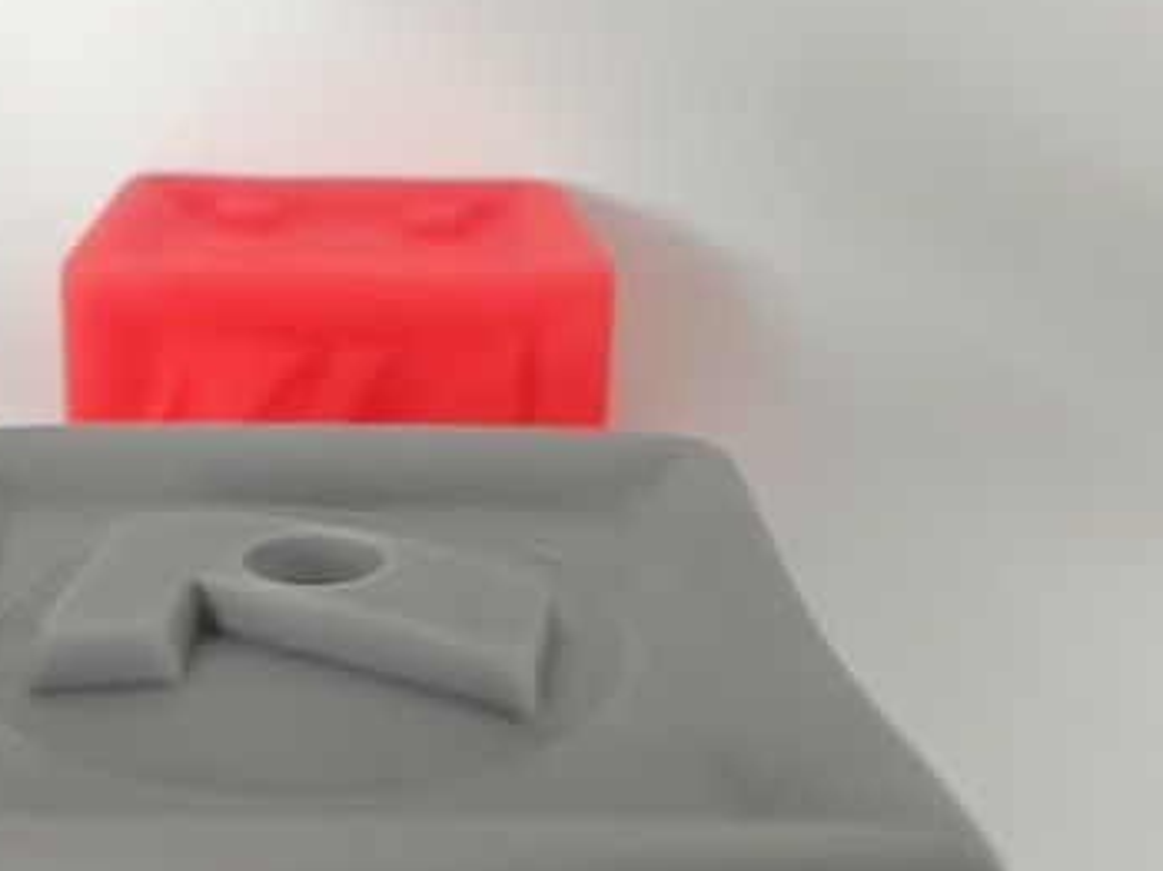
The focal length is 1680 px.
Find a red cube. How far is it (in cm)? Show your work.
Location: (224, 297)
Edges: (64, 298), (612, 302)
Apparent size = √((612 - 64)² + (302 - 298)²) = 548 px
Actual size ≈ 5.4 cm
Distance from the camera = focal length · actual size / apparent size = 1680 · 5.4 / 548 = 16.6 cm
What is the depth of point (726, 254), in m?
0.213
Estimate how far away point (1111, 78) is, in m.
0.207
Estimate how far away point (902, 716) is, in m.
0.230
